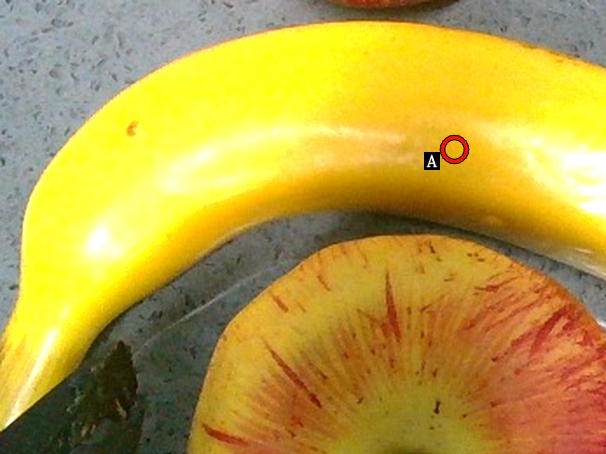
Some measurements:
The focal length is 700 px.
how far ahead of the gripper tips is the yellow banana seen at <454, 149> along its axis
Approximately 41 millimeters.
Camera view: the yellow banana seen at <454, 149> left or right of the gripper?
Right.
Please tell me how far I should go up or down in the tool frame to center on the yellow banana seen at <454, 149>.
13 millimeters up.
